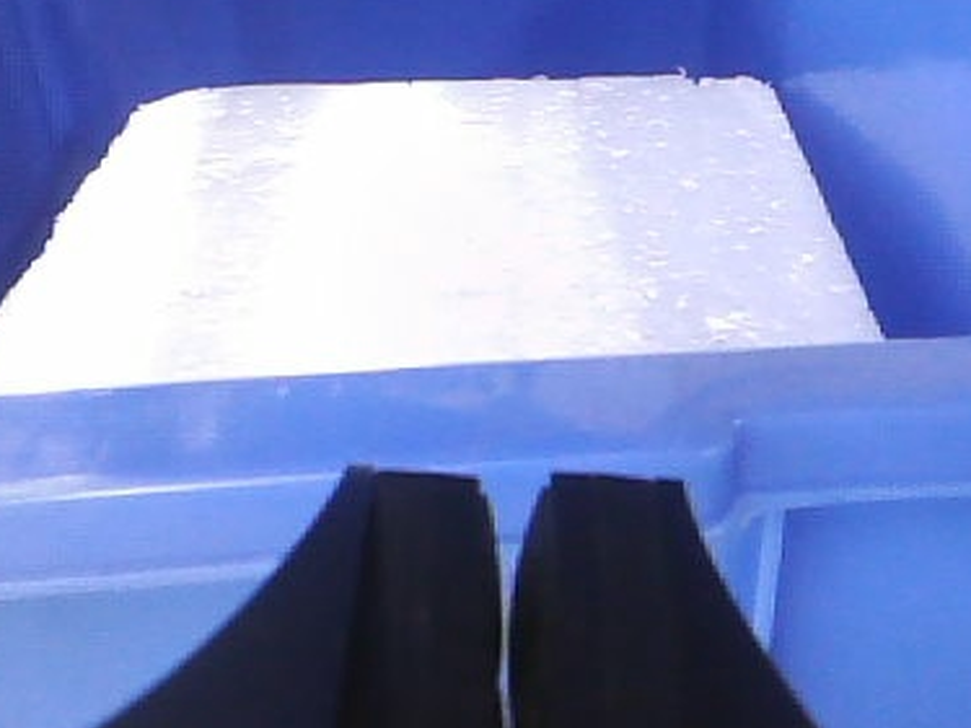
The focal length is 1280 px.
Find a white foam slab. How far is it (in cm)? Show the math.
Pixel: (262, 231)
Opposite edges: (46, 245), (819, 197)
Size in pixels = sqrt((819 - 46)^2 + (245 - 197)^2) = 774 px
Actual size: about 24.5 cm
Depth = focal length * actual size / size in pixels = 1280 * 24.5 / 774 = 40.5 cm
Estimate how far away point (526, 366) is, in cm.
17.0
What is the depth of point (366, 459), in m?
0.158
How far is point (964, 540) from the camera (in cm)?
18.9
